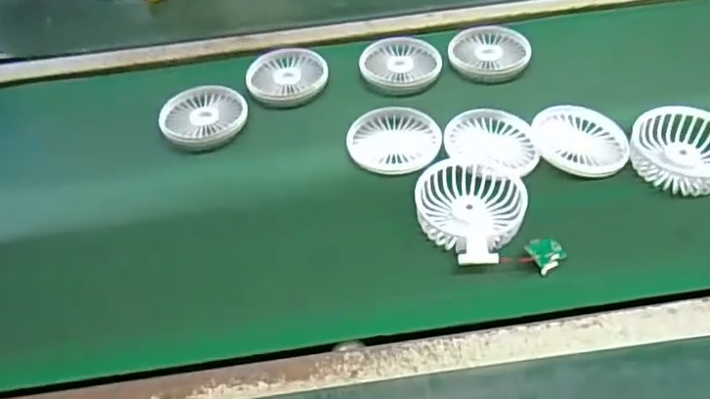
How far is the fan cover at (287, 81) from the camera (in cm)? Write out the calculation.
Edge pixels: (245, 77), (328, 77)
Physical size ~ 9.1 cm
Apparent size = 328 - 245 = 83 px
Focal length ~ 610 px
Distance = focal length * physical size / apparent size = 610 * 9.1 / 83 = 66.9 cm
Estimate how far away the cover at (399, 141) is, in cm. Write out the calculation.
Edge pixels: (345, 141), (442, 141)
Physical size ~ 9.2 cm
Apparent size = 442 - 345 = 97 px
Distance = focal length * physical size / apparent size = 610 * 9.2 / 97 = 57.9 cm
